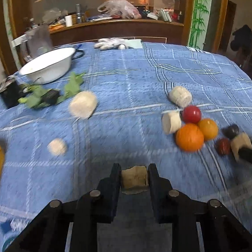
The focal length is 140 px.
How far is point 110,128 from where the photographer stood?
0.183 meters

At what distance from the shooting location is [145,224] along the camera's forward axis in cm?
10.4

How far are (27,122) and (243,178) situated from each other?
0.347 metres

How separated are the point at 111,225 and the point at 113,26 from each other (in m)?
0.846

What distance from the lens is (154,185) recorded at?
3.42 inches

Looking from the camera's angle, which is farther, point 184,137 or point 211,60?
point 211,60

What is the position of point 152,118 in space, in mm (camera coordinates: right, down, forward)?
(38, -11, 194)

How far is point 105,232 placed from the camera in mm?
100

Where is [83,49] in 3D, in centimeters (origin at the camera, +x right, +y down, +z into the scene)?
(-15.9, -28.1, 43.0)

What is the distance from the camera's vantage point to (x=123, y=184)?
10.4 centimetres

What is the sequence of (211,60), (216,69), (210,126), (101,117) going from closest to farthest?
1. (210,126)
2. (101,117)
3. (216,69)
4. (211,60)

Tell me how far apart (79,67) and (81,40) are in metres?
0.526

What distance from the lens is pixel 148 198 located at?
0.123 m

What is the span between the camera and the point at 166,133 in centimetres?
17.5

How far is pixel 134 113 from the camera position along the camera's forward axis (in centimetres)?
20.1

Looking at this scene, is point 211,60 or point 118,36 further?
point 118,36

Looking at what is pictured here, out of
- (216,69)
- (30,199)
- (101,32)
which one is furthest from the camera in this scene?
(101,32)

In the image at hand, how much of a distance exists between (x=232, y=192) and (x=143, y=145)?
132 millimetres

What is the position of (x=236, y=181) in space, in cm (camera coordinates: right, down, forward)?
(14.1, 7.0, 12.1)

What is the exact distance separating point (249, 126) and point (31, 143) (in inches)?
14.94

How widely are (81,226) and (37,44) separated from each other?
0.468 m

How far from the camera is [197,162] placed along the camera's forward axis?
146 mm
